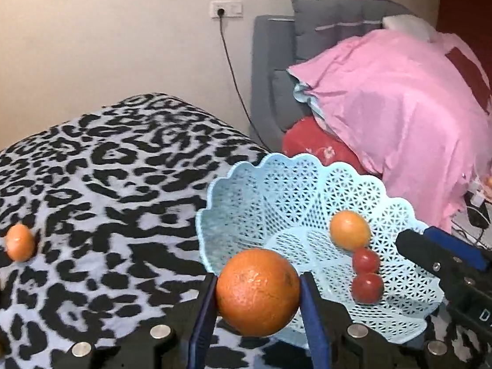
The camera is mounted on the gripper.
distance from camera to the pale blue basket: 29.0 centimeters
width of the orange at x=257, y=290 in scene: 3.5 centimeters
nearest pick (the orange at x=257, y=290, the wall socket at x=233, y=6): the orange
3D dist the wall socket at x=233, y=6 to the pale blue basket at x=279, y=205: 127.5 centimeters
